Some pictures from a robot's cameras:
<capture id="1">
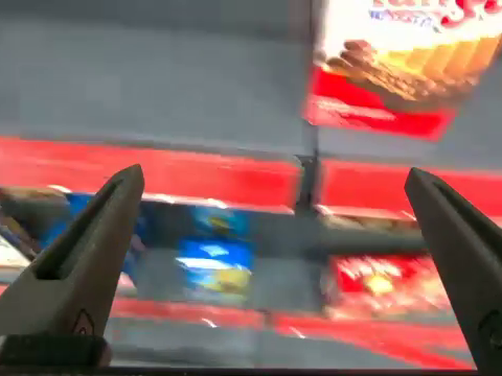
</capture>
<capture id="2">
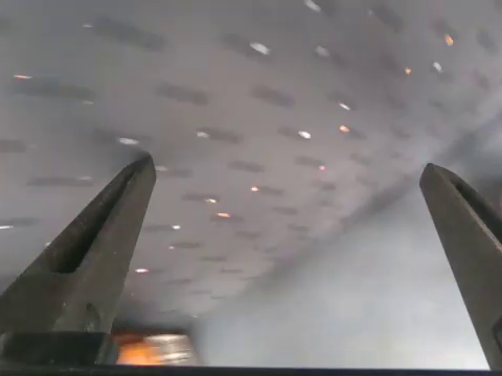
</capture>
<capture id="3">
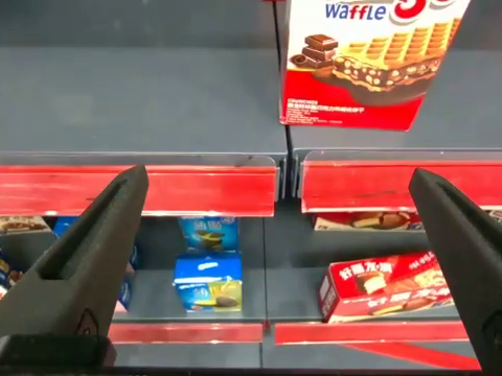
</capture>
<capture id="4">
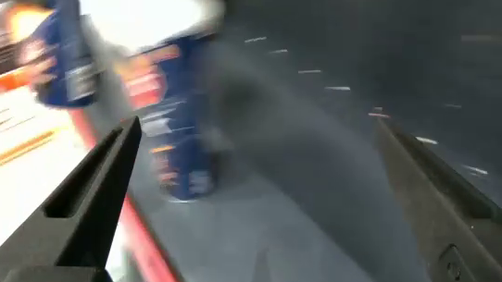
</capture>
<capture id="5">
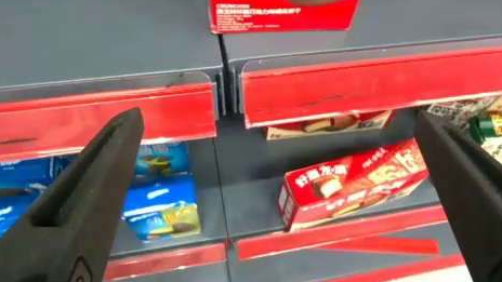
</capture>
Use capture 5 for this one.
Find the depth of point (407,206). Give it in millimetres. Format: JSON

{"result_mm": 658}

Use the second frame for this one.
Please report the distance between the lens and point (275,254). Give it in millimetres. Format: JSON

{"result_mm": 223}

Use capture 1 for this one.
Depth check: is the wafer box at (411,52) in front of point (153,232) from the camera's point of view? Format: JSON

{"result": true}

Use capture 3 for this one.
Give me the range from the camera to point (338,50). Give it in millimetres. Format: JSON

{"result_mm": 212}

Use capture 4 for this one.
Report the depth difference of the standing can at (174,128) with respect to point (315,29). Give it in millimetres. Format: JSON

{"result_mm": -119}

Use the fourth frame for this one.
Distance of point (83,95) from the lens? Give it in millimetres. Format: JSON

{"result_mm": 314}

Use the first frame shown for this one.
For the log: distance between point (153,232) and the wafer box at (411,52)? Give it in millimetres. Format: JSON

{"result_mm": 583}

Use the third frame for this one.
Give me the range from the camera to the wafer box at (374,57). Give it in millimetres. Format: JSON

{"result_mm": 214}

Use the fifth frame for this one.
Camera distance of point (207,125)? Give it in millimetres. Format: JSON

{"result_mm": 247}

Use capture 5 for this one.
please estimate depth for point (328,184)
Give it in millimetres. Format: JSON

{"result_mm": 554}

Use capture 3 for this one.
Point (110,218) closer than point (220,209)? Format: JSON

{"result": true}

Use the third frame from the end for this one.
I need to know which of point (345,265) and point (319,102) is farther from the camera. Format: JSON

{"result": "point (345,265)"}

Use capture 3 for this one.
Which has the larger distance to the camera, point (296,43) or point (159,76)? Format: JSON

{"result": "point (159,76)"}

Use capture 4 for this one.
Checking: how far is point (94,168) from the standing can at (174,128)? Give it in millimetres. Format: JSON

{"result_mm": 204}

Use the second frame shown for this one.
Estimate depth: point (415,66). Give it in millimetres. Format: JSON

{"result_mm": 145}

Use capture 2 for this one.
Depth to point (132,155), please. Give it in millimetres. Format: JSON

{"result_mm": 117}

